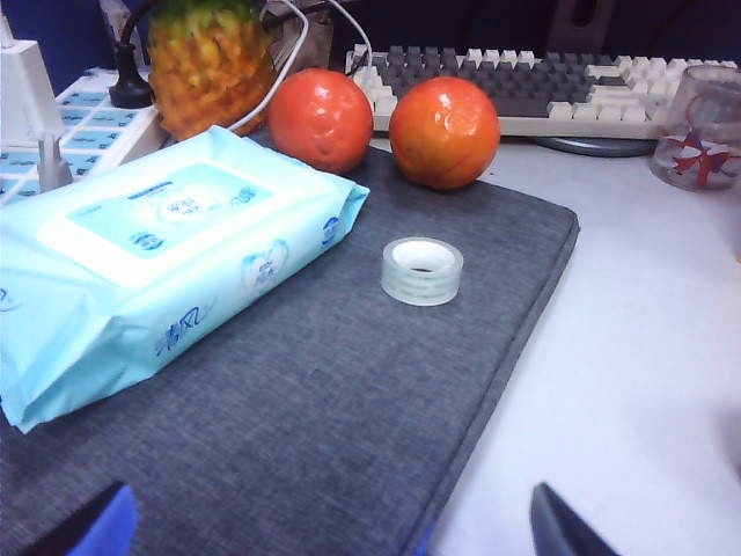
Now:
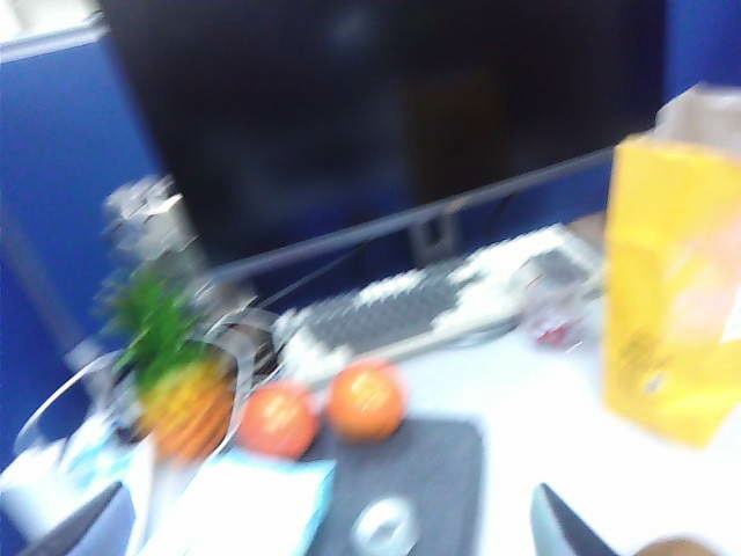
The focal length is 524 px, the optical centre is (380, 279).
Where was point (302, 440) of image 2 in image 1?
[348, 147]
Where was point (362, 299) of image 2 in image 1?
[470, 56]
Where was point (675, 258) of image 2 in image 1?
out of view
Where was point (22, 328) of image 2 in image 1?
out of view
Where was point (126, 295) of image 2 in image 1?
out of view
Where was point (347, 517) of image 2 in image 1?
[377, 244]
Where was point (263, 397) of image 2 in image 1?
[317, 73]
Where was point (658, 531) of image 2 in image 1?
out of view
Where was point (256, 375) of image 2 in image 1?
hidden
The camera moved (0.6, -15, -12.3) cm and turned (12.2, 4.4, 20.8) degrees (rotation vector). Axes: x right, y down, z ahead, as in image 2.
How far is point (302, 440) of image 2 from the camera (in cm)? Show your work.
Match in image 1: (348, 147)
Lens distortion: small
With the camera's turn undone = (348, 147) rotated by (-12.2, -4.4, -20.8) degrees = (285, 285)
Parallax in y = 285 − 440 = -155 px
Pixels from centre = 285 − 279 = 6 px
Depth = (focal length × move down − pixels from centre × move ahead) / parallax = (524 × (-15) − 6 × (-12.3)) / (-155) = (-7860 − (-73.8)) / (-155) = -7786.2 / (-155) = 50.2 cm
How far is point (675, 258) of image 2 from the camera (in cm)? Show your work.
Match in image 1: out of view, so can't triangulate
Estimated depth ≈ 38.9 cm
